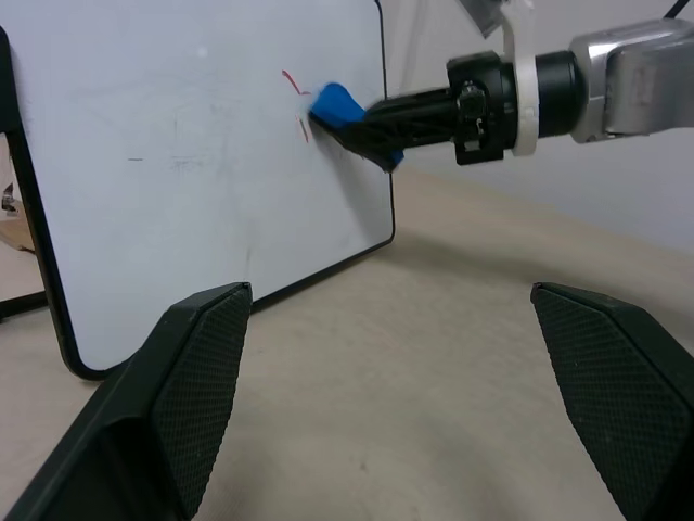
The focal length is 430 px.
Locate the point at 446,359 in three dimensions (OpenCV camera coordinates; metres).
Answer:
(0.056, 0.055, 0.241)

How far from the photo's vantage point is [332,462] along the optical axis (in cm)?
16.1

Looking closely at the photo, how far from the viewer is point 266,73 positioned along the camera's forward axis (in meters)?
0.231

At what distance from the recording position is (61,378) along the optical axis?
184mm

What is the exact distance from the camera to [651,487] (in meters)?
0.064

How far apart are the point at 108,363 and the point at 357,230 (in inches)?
7.83

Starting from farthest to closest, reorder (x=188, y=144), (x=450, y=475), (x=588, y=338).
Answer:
1. (x=188, y=144)
2. (x=450, y=475)
3. (x=588, y=338)

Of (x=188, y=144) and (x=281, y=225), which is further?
(x=281, y=225)

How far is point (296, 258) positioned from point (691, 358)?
0.732 feet

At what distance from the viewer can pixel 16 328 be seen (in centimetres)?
20.7

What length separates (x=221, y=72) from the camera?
206 millimetres

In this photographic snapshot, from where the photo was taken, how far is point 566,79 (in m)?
0.229

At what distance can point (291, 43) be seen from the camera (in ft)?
0.802

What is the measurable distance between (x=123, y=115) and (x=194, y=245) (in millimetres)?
64

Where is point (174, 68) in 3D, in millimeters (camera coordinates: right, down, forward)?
(-75, -84, 184)

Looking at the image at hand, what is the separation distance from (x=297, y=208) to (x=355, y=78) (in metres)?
0.110

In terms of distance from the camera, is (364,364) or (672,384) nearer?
(672,384)
